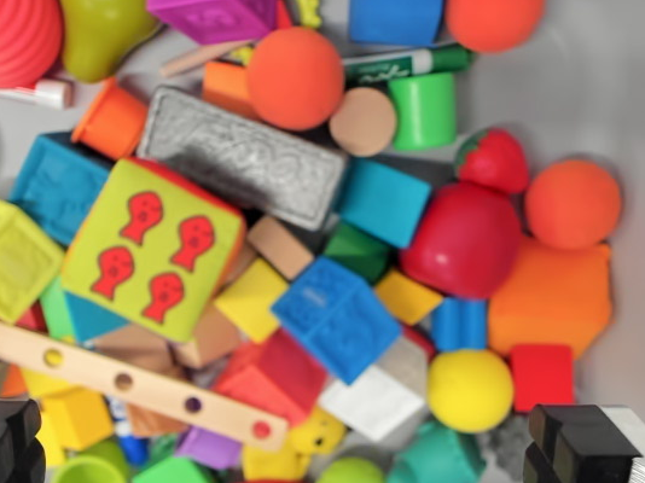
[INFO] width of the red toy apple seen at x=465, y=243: 6.6 centimeters
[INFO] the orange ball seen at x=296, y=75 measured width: 5.6 centimeters
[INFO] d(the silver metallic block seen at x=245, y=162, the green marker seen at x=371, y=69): 10.6 centimeters
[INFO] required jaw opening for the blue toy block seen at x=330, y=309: 5.3 centimeters
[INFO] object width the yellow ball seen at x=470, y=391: 6.1 centimeters
